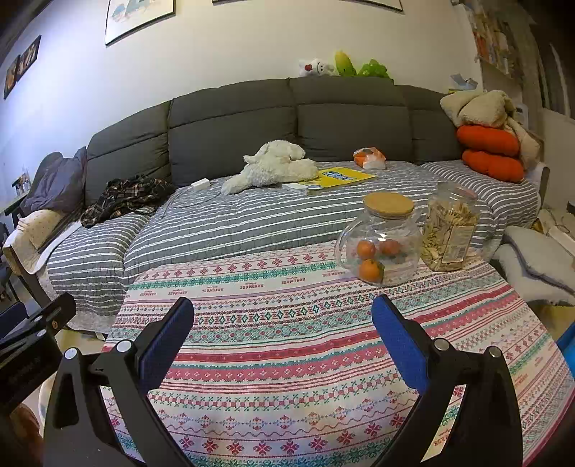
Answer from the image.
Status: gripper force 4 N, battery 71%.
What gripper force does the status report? 4 N
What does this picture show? A robot's black gripper fingers reach toward a table with a striped cloth and two clear jars, with a grey cushioned sofa behind it.
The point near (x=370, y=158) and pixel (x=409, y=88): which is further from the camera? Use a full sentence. Of the point near (x=370, y=158) and pixel (x=409, y=88), the one farther from the camera is pixel (x=409, y=88).
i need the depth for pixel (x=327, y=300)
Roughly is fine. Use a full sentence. The distance between the lens and pixel (x=327, y=300) is 318mm.
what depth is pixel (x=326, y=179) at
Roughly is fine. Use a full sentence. The distance from the camera to pixel (x=326, y=179) is 613mm.
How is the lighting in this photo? Bright and even.
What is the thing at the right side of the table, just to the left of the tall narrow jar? It is a round clear jar with a tan lid and some orange, round items inside.
